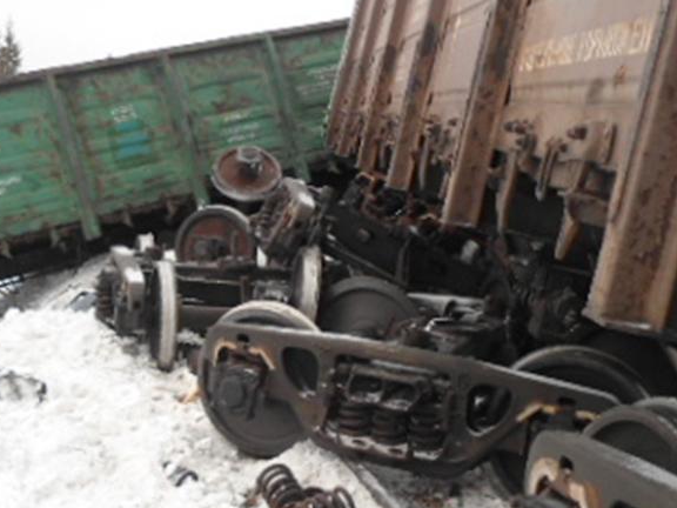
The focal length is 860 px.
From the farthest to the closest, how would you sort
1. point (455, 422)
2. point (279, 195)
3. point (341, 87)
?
1. point (341, 87)
2. point (279, 195)
3. point (455, 422)

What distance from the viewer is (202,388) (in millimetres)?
4823

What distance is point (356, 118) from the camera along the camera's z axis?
24.8 ft

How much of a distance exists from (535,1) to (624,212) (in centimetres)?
147

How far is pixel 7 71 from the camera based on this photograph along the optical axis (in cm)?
5136

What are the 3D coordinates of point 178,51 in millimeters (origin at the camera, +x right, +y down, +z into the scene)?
(-2199, -2777, 11549)

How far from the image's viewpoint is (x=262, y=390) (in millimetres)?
4559

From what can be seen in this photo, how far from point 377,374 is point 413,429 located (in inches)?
11.7

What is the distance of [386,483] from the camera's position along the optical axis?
4.65 meters

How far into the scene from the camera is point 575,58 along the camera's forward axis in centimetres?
257

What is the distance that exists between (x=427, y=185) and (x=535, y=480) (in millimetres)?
2310

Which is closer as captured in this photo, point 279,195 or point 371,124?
point 371,124

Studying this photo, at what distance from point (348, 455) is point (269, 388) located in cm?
62

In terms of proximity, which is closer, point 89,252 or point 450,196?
point 450,196

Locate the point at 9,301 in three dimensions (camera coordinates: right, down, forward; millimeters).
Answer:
(-4704, 681, 12080)

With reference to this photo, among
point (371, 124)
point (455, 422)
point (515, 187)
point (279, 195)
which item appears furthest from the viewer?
point (279, 195)

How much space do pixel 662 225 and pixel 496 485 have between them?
310 centimetres

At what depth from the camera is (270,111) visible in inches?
471

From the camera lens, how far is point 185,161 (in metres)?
11.6

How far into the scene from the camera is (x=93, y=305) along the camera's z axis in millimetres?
8793

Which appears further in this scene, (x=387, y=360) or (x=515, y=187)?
(x=387, y=360)

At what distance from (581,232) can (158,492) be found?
2.74 metres

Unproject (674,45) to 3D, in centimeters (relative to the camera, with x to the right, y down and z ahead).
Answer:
(68, -43, 178)
